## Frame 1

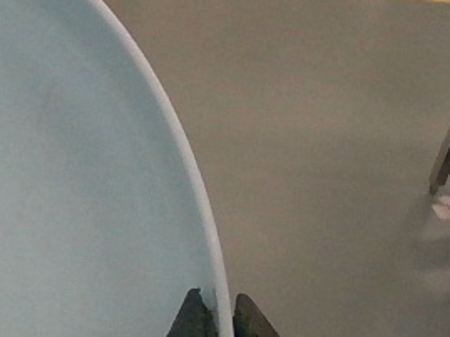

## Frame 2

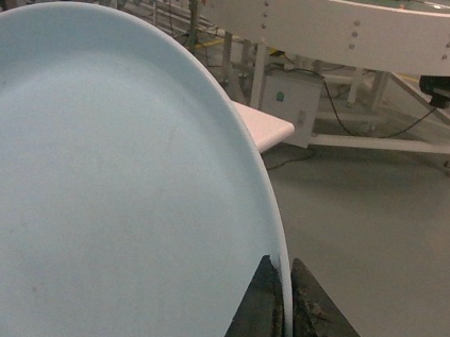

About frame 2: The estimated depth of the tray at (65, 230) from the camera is 5.3 in.
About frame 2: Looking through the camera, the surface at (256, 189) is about 3.8 in away.
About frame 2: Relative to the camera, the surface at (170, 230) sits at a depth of 4.7 in.
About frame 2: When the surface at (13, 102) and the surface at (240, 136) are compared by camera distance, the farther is the surface at (13, 102).
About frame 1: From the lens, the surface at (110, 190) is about 4.5 in away.
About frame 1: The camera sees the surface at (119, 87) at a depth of 4.4 in.
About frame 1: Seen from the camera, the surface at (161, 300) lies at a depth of 3.9 in.
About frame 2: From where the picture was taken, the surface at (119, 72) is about 5.4 in away.
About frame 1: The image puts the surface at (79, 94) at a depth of 4.6 in.
